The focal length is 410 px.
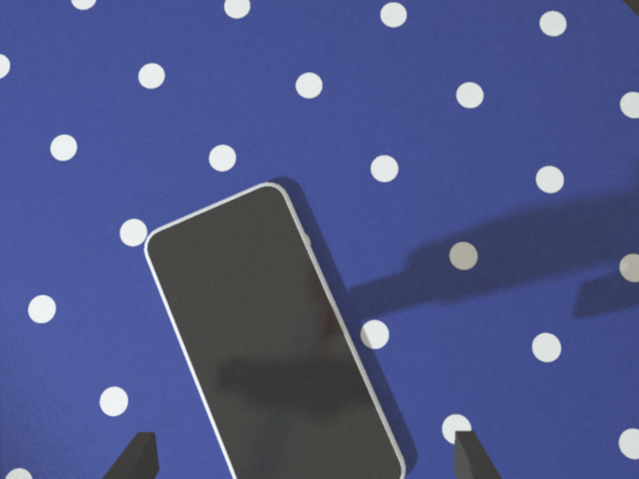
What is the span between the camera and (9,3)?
0.215 meters

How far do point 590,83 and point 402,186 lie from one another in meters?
0.107

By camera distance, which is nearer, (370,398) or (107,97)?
(370,398)

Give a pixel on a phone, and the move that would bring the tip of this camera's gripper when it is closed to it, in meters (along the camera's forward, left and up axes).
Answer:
[269, 343], offset (0.063, 0.018, 0.017)

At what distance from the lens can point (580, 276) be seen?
0.196 meters

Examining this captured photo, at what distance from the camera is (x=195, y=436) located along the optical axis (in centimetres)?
19.2

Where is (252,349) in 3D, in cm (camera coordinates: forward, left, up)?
(18.8, 3.0, -5.0)

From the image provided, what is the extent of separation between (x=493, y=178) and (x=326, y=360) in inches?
4.64

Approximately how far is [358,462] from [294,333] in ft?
0.205

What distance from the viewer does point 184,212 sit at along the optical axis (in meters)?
0.203

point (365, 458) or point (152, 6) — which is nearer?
point (365, 458)

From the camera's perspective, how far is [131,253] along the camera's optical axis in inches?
7.92

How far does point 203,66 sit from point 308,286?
12.4 cm

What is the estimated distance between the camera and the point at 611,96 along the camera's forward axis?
20.4cm

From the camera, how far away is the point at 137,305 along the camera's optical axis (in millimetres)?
199

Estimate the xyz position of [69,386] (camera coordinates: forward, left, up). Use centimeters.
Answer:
(19.6, 11.8, -6.9)

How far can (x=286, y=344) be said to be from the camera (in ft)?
0.615

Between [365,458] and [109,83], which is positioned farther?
[109,83]
